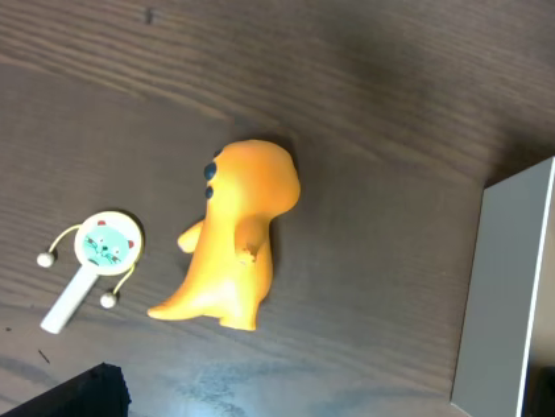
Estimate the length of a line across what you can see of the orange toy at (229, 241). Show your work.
Physical span: about 12.9 cm
Endpoints: (203, 314), (267, 142)
Span in pixels = sqrt((267 - 203)^2 + (314 - 142)^2) = 184 px
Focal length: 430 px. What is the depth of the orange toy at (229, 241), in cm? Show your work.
Depth = focal length * physical span / span in pixels = 430 * 12.9 / 184 = 30.1 cm
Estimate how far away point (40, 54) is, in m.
0.354
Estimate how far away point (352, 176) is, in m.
0.367
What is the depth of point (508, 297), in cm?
29.4
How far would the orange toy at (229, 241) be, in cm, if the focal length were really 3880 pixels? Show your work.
Depth = focal length * physical span / span in pixels = 3880 * 12.9 / 184 = 272.0 cm
